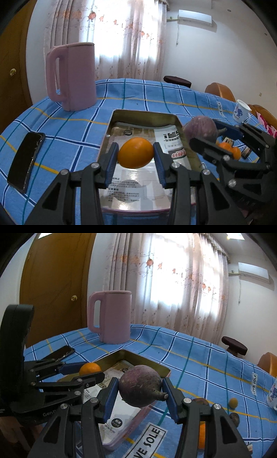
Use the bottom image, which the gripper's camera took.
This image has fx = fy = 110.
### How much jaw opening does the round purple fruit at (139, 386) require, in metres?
0.049 metres

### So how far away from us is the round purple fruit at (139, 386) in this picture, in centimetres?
9.9 centimetres

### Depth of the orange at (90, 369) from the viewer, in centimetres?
15.0 centimetres

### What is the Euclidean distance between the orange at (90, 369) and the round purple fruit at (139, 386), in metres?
0.092 metres

